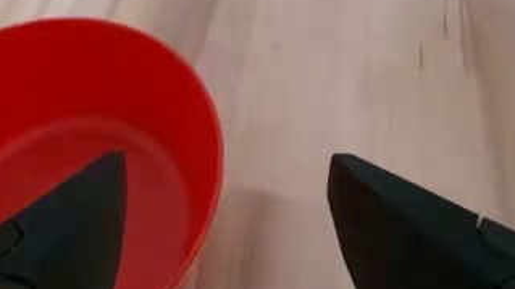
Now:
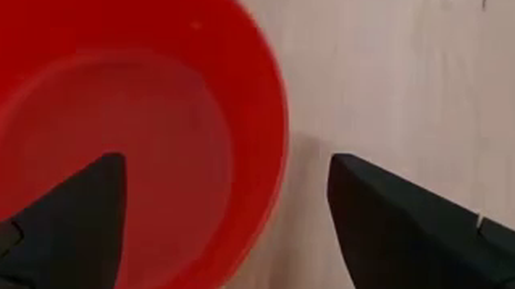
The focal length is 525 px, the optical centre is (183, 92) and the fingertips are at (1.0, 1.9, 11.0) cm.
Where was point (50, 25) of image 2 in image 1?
[24, 92]
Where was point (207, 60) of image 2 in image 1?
[163, 122]
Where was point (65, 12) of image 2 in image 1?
[38, 79]
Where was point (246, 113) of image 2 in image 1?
[196, 165]
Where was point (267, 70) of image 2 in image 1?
[212, 127]
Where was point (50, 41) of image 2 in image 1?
[23, 109]
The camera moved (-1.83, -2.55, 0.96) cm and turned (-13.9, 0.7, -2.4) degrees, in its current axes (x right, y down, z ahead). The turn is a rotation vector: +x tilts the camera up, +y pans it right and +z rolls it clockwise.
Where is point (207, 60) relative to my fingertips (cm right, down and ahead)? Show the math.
Same point in image 1: (163, 122)
Lens distortion: small
Without the rotation = (163, 122) rotated by (13.9, -0.7, 2.4) degrees = (158, -8)
Shift in y = -8 - 60 = -68 px
Pixels from centre = -8 - 92 = -100 px
Depth = (focal length · move down - pixels from centre · move ahead) / shift = (525 · (-2.55) - (-100) · 0.96) / (-68) = (-1338.75 - (-96)) / (-68) = -1242.75 / (-68) = 18.3 cm
Right of the camera = (x - centre x) · depth / focal length = (207 - 183) · 18.3 / 525 = 0.8 cm
Down from the camera = (y - centre y) · depth / focal length = (60 - 92) · 18.3 / 525 = -1.1 cm
Offset = (right, down, depth) - fingertips = (0.8, -1.1, 18.3) - (1.0, 1.9, 11.0) = (-0.2, -3.0, 7.3) cm
If I closed now, would that point be between the fingertips? no
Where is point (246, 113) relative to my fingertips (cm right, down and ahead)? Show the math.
Same point in image 1: (196, 165)
Lens distortion: small
Without the rotation = (196, 165) rotated by (13.9, -0.7, 2.4) degrees = (189, 37)
Shift in y = 37 - 113 = -76 px
Pixels from centre = 37 - 92 = -55 px
Depth = (focal length · move down - pixels from centre · move ahead) / shift = (525 · (-2.55) - (-55) · 0.96) / (-76) = (-1338.75 - (-52.8)) / (-76) = -1285.95 / (-76) = 16.9 cm
Right of the camera = (x - centre x) · depth / focal length = (246 - 183) · 16.9 / 525 = 2.0 cm
Down from the camera = (y - centre y) · depth / focal length = (113 - 92) · 16.9 / 525 = 0.7 cm
Offset = (right, down, depth) - fingertips = (2.0, 0.7, 16.9) - (1.0, 1.9, 11.0) = (1.0, -1.2, 5.9) cm
If I closed now, would that point be between the fingertips? no
